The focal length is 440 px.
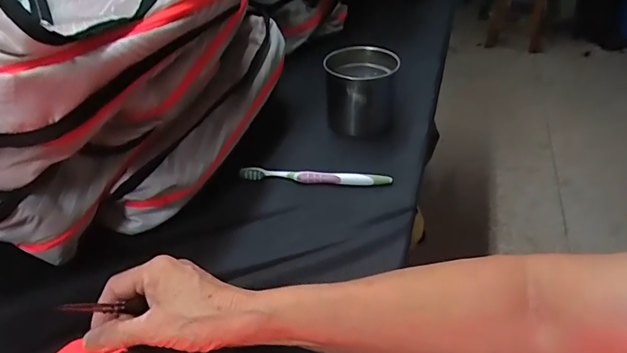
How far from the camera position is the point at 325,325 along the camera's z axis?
32.6cm

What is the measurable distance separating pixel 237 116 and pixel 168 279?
24.3 centimetres

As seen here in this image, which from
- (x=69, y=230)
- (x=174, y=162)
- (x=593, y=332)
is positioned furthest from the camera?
(x=174, y=162)

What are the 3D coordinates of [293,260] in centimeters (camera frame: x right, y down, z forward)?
(-2.0, 8.4, 44.6)

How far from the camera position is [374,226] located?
49.1 cm

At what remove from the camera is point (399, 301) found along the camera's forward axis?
0.324 metres

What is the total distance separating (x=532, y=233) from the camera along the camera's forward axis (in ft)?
4.990

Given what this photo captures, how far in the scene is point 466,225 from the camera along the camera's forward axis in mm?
1590

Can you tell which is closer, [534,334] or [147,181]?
[534,334]

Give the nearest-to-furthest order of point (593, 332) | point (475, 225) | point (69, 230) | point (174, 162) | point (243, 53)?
1. point (593, 332)
2. point (69, 230)
3. point (174, 162)
4. point (243, 53)
5. point (475, 225)

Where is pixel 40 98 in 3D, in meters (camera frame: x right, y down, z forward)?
(-0.188, -0.054, 0.305)

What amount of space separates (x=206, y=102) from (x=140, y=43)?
19.0 centimetres

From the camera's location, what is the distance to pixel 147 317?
1.079ft

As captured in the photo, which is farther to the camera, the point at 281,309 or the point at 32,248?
the point at 32,248

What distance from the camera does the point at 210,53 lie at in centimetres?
49.8

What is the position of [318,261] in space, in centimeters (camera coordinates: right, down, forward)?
(0.5, 8.6, 44.7)

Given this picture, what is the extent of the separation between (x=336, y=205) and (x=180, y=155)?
184 millimetres

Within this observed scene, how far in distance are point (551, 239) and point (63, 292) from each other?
1.535 meters

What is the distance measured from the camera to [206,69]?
19.40 inches

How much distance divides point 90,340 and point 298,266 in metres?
0.188

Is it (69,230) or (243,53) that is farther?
(243,53)

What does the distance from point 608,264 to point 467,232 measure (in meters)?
1.348

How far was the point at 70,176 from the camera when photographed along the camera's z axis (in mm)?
410
